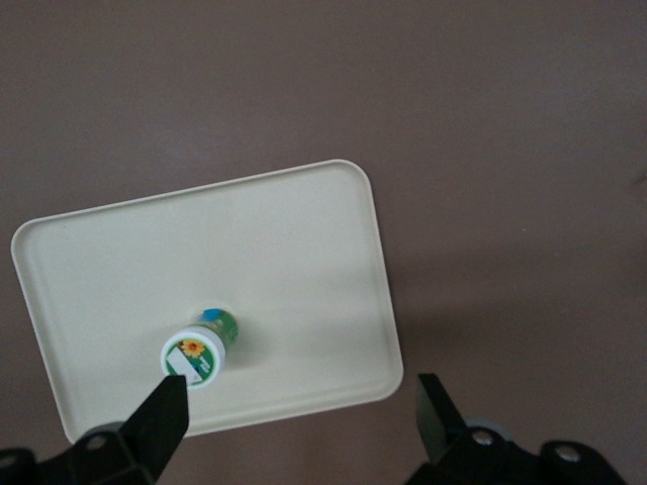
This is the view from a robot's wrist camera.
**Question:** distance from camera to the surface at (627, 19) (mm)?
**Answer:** 402 mm.

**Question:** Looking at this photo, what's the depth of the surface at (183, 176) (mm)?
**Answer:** 412 mm.

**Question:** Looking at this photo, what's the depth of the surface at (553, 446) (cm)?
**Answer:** 9.3 cm.

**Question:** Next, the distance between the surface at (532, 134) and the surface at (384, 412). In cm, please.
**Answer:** 34.9 cm.

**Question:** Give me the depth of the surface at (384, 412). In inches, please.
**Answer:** 17.6 in.

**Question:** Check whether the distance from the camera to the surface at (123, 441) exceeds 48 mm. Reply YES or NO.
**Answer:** YES.

